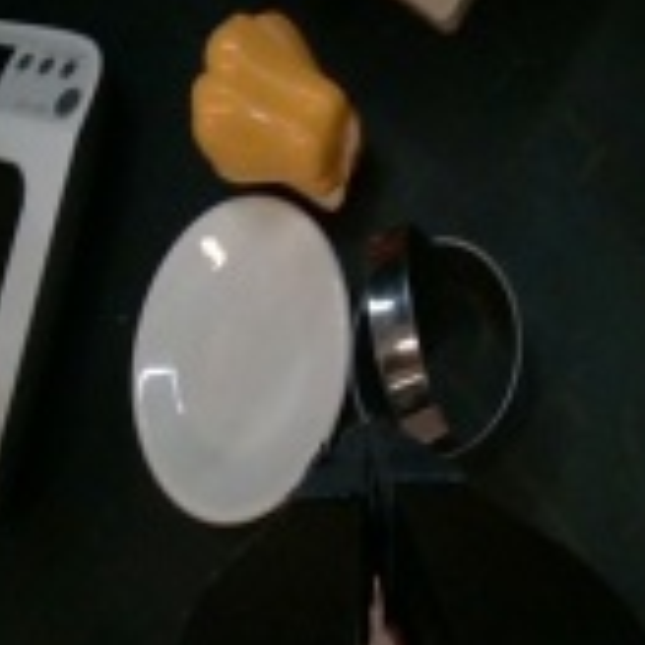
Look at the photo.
Q: in the picture how much farther away the white plate at column 243, row 361 is than pixel column 327, row 637
(Unit: m)
A: Just about 0.229 m.
Q: How much distance separates the camera from pixel column 51, row 184? (Unit: m)
A: The camera is 0.337 m from pixel column 51, row 184.
Q: Is it pixel column 475, row 598 or pixel column 573, row 263 that's closer to the camera?
A: Pixel column 475, row 598 is closest.
Q: Of pixel column 401, row 155 and pixel column 120, row 204, which one is farther from the camera?
A: Pixel column 120, row 204 is farther.
Q: How much distance separates the camera from pixel column 105, row 416? (Unit: m)
A: Looks like 0.337 m.
Q: Say how far pixel column 120, row 204 is from the white plate at column 243, row 361. (Unit: m)
A: About 0.096 m.
